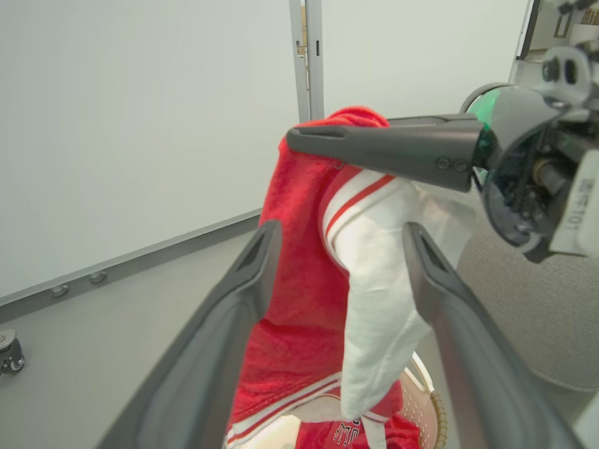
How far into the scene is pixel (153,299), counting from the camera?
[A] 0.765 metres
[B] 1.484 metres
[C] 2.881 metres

A

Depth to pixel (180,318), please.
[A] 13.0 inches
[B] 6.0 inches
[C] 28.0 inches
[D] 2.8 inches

C

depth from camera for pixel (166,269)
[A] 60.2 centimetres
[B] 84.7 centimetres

B

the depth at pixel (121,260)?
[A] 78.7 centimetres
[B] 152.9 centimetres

A

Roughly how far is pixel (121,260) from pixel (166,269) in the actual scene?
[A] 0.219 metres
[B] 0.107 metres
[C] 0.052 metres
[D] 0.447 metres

B

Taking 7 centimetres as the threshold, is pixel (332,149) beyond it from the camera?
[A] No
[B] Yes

B

